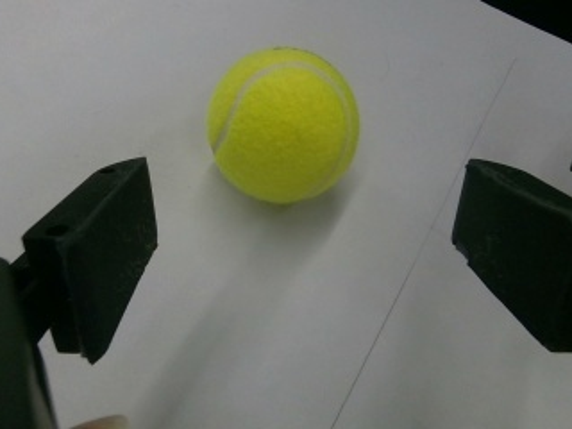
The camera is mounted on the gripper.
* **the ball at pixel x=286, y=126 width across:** 6.3 centimetres.
